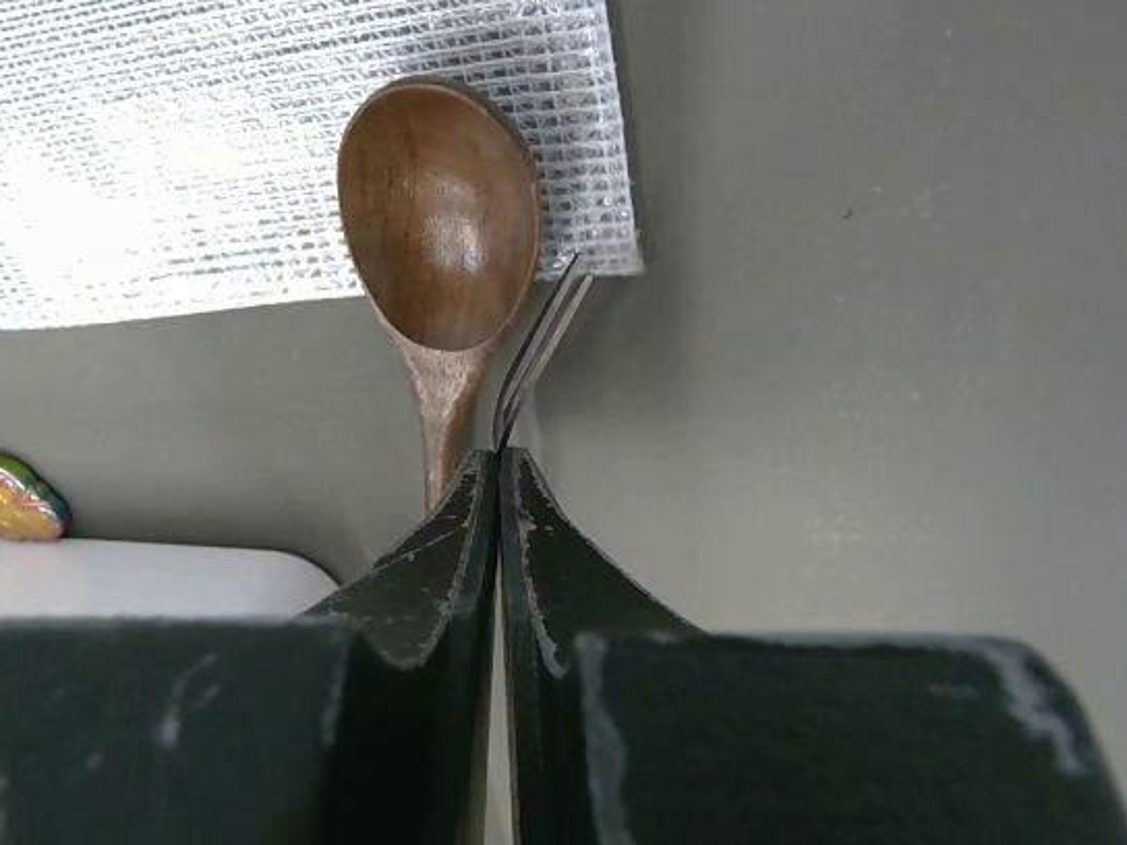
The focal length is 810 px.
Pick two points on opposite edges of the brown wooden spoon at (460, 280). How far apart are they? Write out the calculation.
Real size ≈ 2.9 cm
Endpoints: (373, 307), (536, 257)
Size in pixels = sqrt((536 - 373)^2 + (307 - 257)^2) = 170 px
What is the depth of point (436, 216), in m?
0.125
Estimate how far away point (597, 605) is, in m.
0.080
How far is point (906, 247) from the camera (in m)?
0.127
